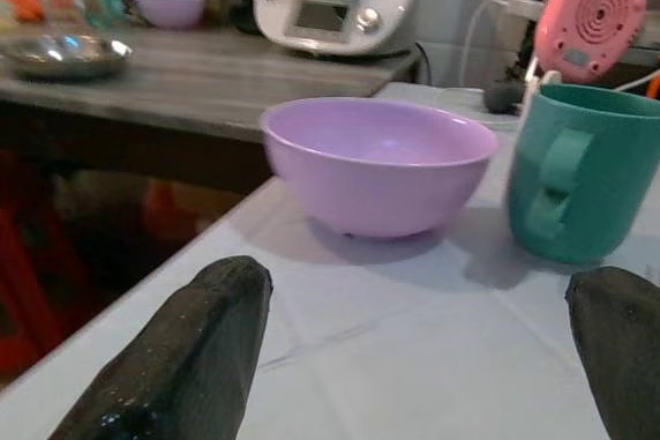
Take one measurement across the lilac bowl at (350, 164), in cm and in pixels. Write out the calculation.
True size ≈ 12.4 cm
Edge pixels: (268, 154), (480, 181)
Apparent size = sqrt((480 - 268)^2 + (181 - 154)^2) = 214 px
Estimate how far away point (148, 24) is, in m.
1.036
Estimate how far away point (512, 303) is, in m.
0.253
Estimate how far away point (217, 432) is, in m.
0.074
